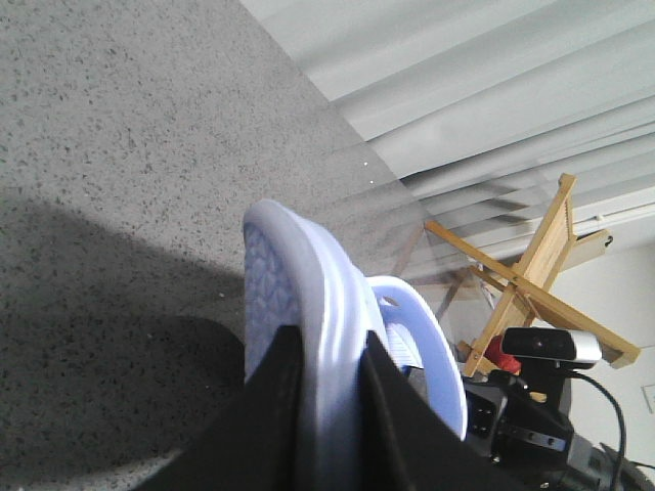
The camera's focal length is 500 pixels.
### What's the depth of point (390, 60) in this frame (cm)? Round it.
Approx. 58 cm.

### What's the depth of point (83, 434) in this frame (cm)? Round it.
Approx. 20 cm.

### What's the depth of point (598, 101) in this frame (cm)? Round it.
Approx. 75 cm.

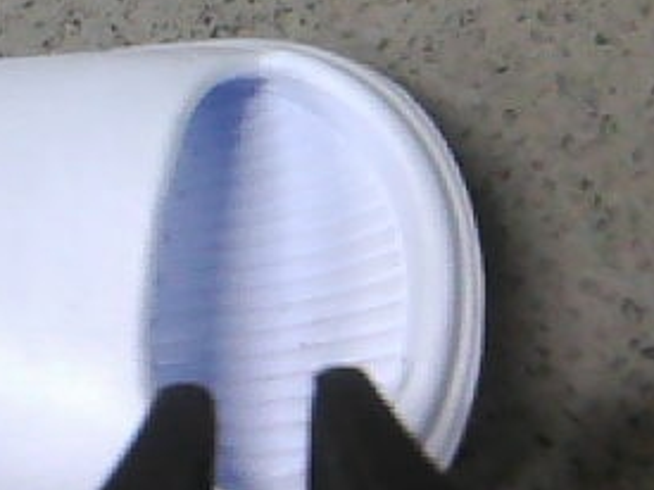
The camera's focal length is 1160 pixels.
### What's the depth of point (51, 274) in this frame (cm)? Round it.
Approx. 19 cm.

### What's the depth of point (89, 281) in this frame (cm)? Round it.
Approx. 18 cm.

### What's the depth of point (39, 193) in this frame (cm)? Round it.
Approx. 19 cm.

